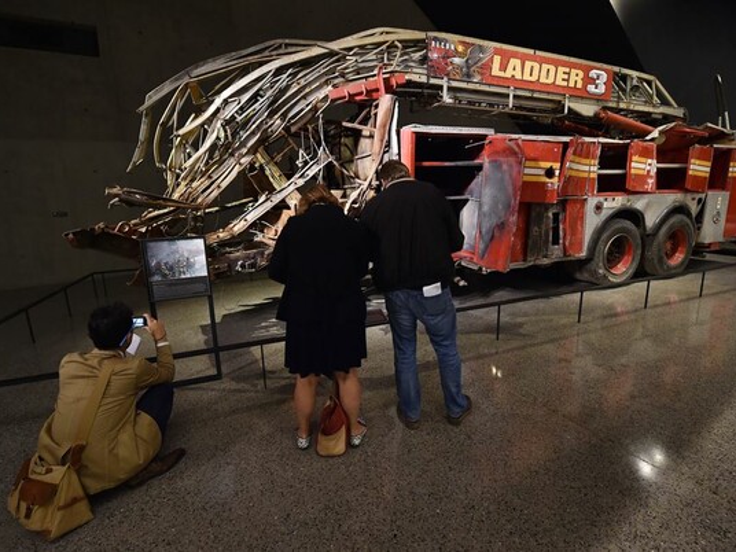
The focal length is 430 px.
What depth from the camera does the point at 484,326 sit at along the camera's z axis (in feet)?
16.1

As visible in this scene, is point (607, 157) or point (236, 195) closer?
point (607, 157)

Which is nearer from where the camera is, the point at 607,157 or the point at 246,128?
the point at 246,128

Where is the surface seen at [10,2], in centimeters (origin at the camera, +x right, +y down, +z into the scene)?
(-585, -449, 726)

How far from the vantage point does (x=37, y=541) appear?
2089 millimetres

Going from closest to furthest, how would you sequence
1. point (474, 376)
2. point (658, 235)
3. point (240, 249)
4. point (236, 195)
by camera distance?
1. point (474, 376)
2. point (240, 249)
3. point (658, 235)
4. point (236, 195)

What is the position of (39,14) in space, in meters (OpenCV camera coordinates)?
(-5.54, -4.42, 7.47)

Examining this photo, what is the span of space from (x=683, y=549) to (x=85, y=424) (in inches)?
110

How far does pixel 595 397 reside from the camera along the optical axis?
10.5 feet

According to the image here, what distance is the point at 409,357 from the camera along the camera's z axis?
2.74m

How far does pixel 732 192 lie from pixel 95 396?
356 inches

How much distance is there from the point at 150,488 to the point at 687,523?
2751mm

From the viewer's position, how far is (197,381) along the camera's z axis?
3.52m

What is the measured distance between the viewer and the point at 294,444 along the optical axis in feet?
9.06

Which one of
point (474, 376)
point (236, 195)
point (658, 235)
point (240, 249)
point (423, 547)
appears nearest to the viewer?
point (423, 547)

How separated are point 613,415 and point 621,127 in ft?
20.1

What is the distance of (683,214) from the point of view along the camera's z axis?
21.5ft

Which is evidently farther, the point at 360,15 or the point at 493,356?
the point at 360,15

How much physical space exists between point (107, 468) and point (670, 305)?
619cm

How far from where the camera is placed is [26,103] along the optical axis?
761 cm

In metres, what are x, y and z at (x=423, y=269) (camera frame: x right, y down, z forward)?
(0.34, -0.04, 2.56)

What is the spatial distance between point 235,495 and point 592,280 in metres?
5.60

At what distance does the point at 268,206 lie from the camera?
5164mm
